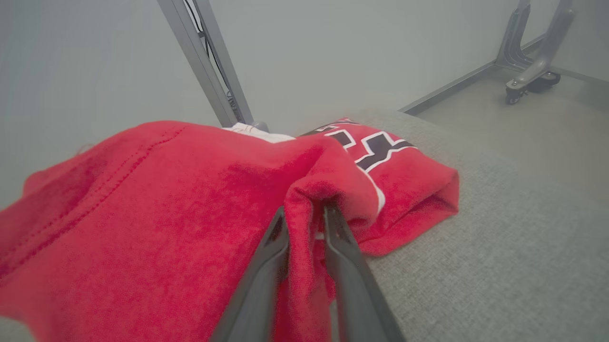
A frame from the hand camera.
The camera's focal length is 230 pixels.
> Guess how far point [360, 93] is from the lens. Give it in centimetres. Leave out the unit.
60.2
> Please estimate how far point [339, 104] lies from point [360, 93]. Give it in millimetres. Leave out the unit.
62
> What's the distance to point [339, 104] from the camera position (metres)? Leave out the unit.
0.603
